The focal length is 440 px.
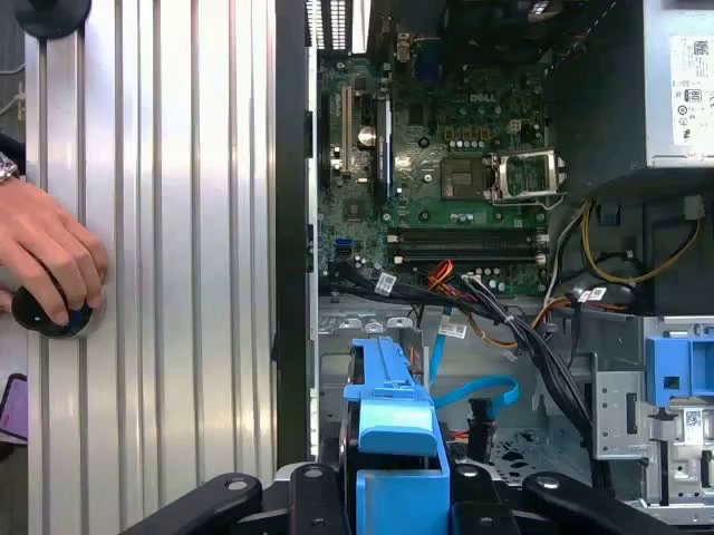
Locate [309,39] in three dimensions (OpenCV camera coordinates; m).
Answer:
(-0.030, -0.156, 0.295)

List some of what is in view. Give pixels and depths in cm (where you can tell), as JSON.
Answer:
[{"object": "blue flat cable", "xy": [500, 382]}, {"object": "blue carrier", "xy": [391, 418], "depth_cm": 11.3}]

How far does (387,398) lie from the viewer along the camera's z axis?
0.415 feet

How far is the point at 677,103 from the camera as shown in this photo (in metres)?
0.31

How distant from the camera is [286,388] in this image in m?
0.28

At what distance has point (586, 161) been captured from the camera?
1.268ft

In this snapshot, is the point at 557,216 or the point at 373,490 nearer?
the point at 373,490

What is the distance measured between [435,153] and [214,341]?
11.73 inches

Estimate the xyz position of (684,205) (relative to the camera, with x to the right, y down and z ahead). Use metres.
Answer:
(0.306, -0.062, 0.406)

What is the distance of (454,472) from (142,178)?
1.475ft

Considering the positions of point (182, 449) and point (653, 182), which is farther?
point (182, 449)

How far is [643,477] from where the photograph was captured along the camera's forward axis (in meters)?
0.31

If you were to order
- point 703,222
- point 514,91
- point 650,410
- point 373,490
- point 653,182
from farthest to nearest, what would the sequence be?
point 514,91, point 703,222, point 653,182, point 650,410, point 373,490

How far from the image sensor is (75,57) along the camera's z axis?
18.20 inches

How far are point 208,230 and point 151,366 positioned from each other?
0.15m

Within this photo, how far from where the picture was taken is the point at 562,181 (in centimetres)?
42.2

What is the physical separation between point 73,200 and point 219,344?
215 mm

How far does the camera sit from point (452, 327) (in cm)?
40.4
